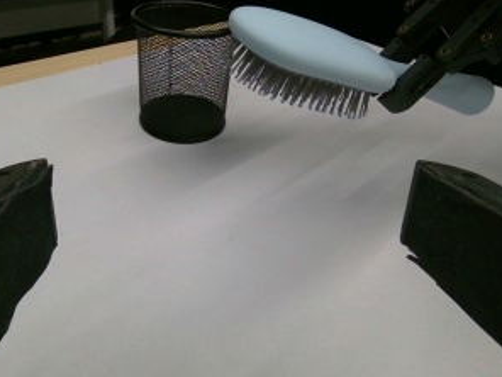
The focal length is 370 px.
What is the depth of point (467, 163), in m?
0.343
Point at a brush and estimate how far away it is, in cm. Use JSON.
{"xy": [304, 65], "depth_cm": 22.6}
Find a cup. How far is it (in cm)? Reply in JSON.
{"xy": [185, 41], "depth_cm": 27.2}
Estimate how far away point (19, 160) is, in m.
0.298
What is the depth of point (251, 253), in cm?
24.1
